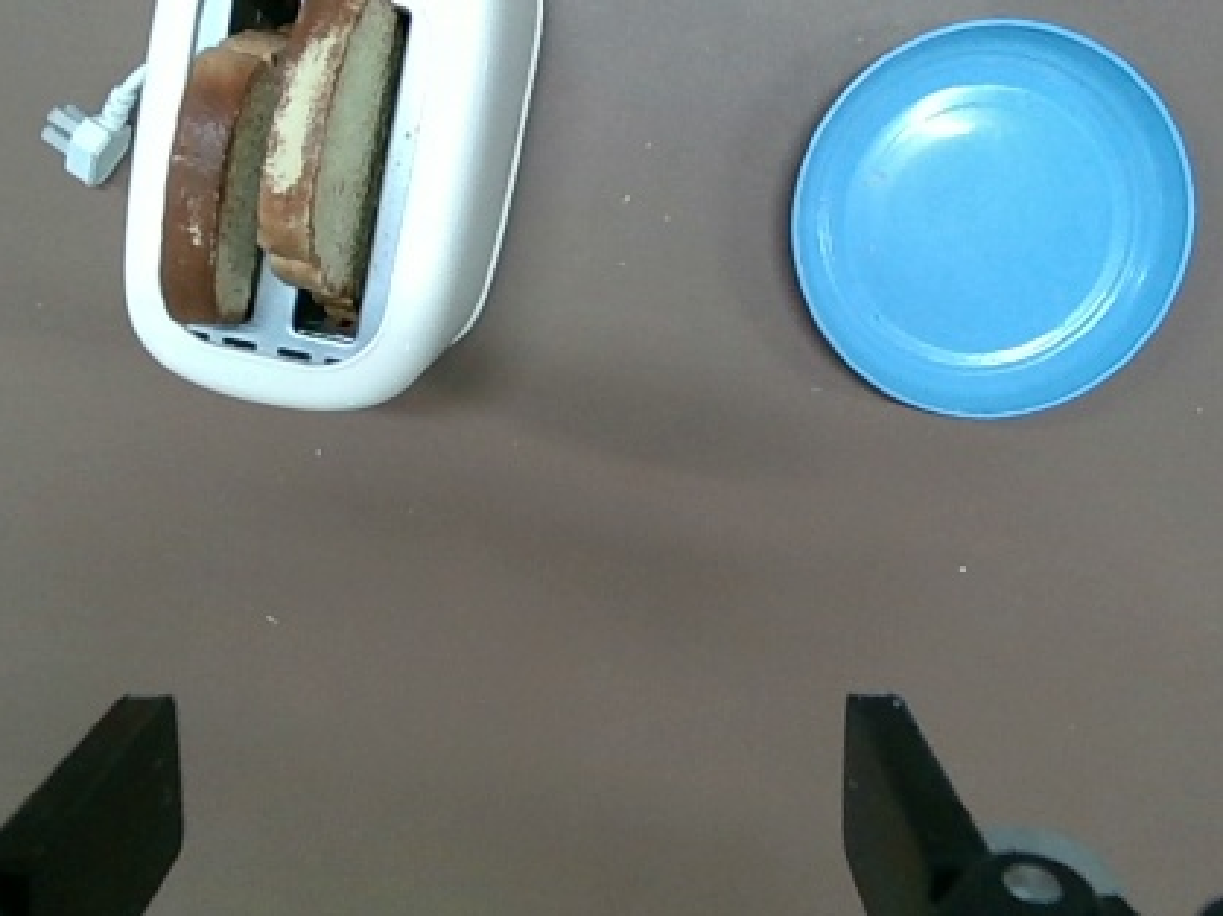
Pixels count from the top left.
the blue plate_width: 198 millimetres
